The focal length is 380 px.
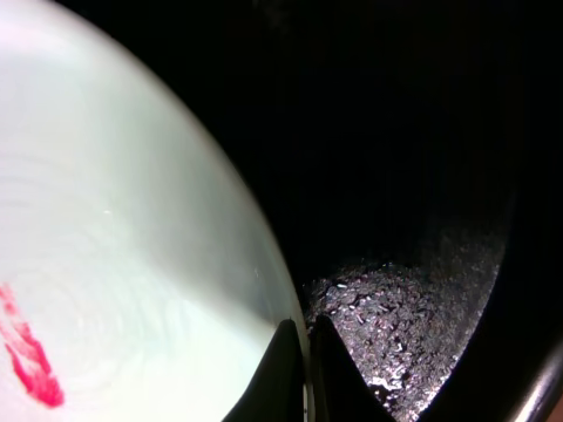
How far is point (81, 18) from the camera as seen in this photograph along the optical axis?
10.3 centimetres

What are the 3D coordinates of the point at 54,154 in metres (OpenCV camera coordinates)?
(-0.064, -0.016, 0.109)

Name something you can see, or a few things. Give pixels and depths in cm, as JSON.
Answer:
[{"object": "mint-blue plate", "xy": [63, 235], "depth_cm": 11.4}]

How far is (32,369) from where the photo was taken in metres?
0.13

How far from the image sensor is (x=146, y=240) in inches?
4.33

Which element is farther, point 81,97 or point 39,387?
point 39,387

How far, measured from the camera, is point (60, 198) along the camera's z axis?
0.11 metres

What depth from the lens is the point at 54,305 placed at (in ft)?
0.40

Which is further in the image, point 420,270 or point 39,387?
point 39,387

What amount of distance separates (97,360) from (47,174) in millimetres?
60

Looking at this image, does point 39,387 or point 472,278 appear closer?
point 472,278

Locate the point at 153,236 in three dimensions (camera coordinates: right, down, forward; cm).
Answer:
(-3.6, 0.7, 10.9)

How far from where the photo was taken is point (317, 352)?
7.8cm

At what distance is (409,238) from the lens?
0.341 feet

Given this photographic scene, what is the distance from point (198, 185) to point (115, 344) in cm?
5.8

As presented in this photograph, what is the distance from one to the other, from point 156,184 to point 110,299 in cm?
3.9

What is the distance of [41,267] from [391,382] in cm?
11.3

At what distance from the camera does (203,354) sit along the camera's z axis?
0.371 ft
